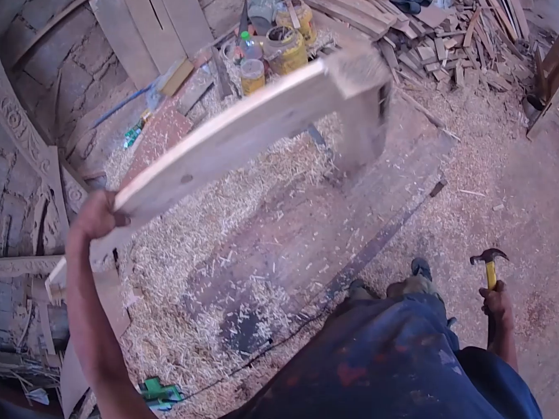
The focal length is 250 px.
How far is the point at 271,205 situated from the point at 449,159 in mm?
1079

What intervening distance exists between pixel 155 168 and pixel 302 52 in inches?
28.56

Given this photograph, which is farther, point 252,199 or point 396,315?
point 252,199

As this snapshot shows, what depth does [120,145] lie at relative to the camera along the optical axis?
1060 mm

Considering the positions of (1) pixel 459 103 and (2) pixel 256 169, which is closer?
(2) pixel 256 169

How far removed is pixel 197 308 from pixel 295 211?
1.701 ft

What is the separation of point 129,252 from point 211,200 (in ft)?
1.438

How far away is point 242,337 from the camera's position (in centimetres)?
79.0

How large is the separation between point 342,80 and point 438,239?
134.8 cm

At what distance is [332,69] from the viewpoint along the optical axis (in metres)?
0.285

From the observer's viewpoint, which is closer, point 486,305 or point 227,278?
point 486,305

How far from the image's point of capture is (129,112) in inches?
39.81

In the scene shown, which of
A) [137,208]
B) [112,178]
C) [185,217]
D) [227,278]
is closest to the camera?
[137,208]

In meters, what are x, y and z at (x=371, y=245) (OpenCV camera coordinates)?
(0.415, 0.166, 1.096)

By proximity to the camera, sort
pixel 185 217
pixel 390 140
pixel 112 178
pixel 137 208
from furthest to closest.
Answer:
pixel 112 178, pixel 185 217, pixel 390 140, pixel 137 208

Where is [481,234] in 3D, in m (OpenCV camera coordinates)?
(1.221, 0.164, 1.181)

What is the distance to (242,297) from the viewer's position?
2.697 feet

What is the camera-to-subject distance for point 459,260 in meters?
1.207

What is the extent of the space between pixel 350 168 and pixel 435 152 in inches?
11.95

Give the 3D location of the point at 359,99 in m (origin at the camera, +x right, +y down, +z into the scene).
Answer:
(0.100, -0.144, 0.295)

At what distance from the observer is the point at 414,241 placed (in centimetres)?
132.7

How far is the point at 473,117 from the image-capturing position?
41.30 inches

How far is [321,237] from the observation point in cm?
78.6
